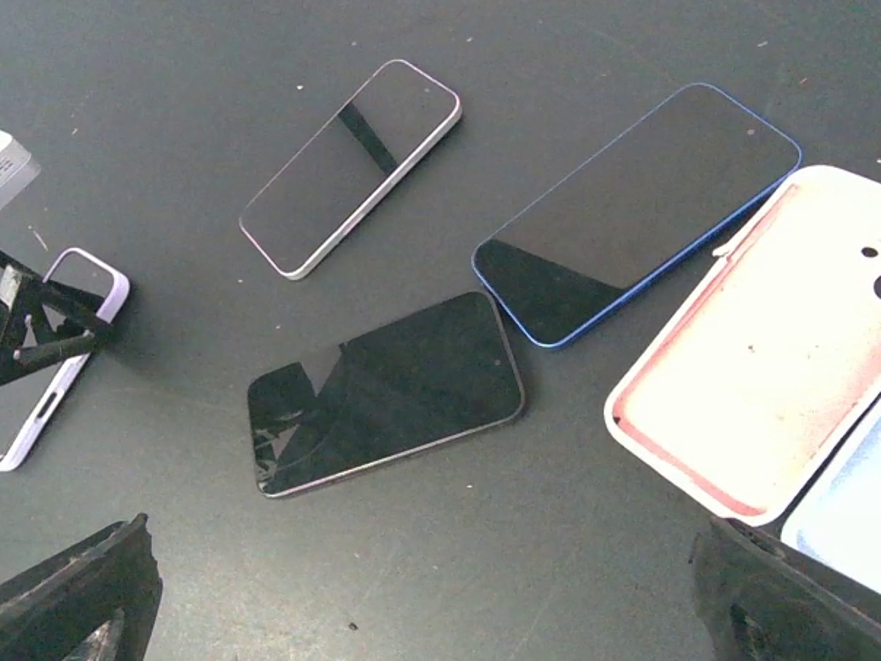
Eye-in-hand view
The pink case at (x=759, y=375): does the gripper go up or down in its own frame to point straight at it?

Down.

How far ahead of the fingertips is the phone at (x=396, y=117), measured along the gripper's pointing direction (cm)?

30.0 centimeters.

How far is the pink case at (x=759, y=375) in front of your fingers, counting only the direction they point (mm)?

137 millimeters.

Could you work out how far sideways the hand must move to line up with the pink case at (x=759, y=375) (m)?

0.139 meters to the right.

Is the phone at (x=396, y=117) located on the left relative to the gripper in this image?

Yes.

